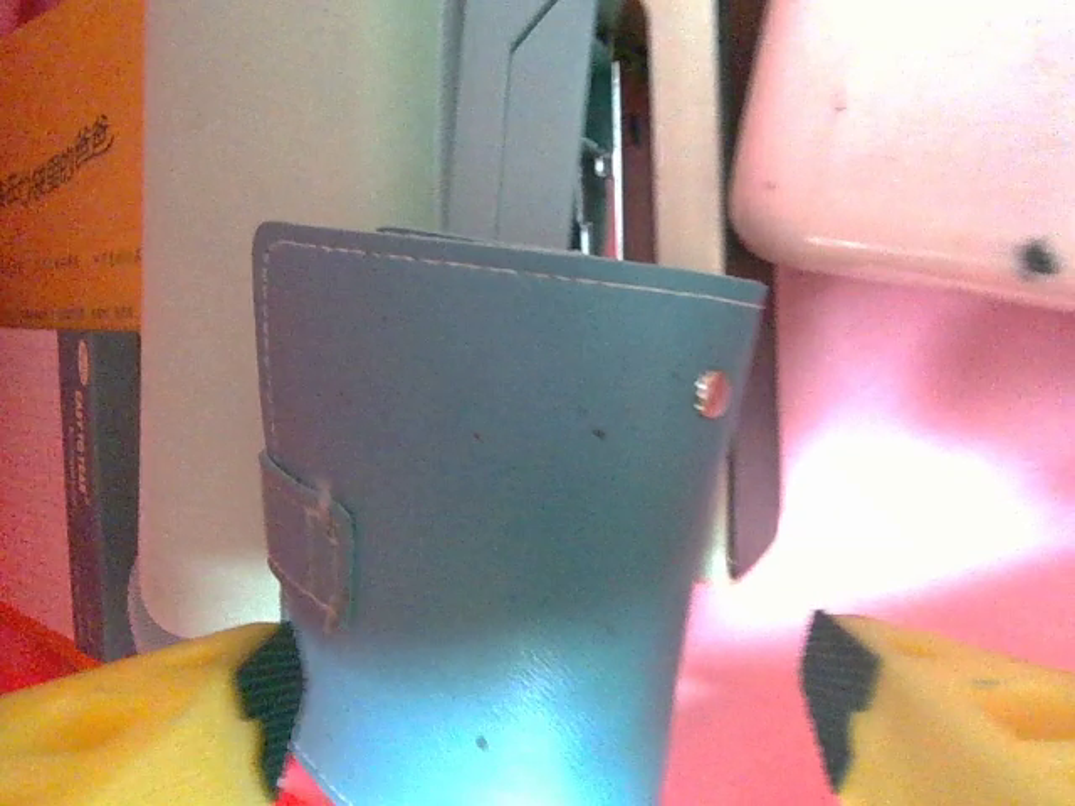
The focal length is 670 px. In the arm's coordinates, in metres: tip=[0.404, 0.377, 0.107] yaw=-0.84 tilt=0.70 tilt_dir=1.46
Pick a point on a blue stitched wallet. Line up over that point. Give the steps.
Blue stitched wallet: pixel (491, 460)
Where the gripper would land: (566, 645)
Error right in the picture ~ -0.008 m
Error up in the picture ~ 0.027 m
Picture right, in the arm's axes = (cos(yaw), sin(yaw)) = (cos(-0.84), sin(-0.84)) = (0.667, -0.745)
Picture up, in the arm's axes = (-sin(yaw), cos(yaw)) = (0.745, 0.667)
Move = error right * picture right + error up * picture up = -0.008 * (0.667, -0.745) + 0.027 * (0.745, 0.667) = (0.015, 0.024) m
New position = tip + move = (0.404, 0.377) + (0.015, 0.024) = (0.419, 0.401) m
Distance to move = sqrt(0.015**2 + 0.024**2) = 0.028 m
Already lined up (within 0.02 m)? 0.028 >= 0.02, so no
